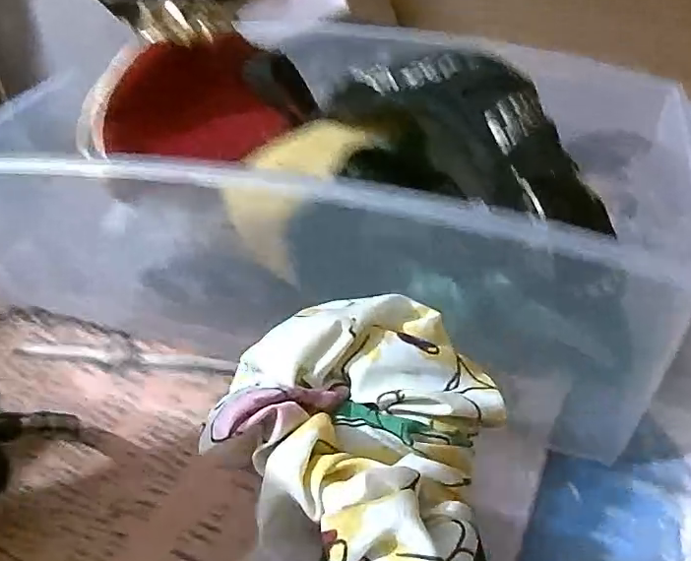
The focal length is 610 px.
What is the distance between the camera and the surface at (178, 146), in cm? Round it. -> approximately 20 centimetres
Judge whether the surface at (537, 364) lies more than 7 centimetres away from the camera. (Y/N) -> Y
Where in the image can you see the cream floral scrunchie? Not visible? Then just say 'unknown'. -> (374, 437)
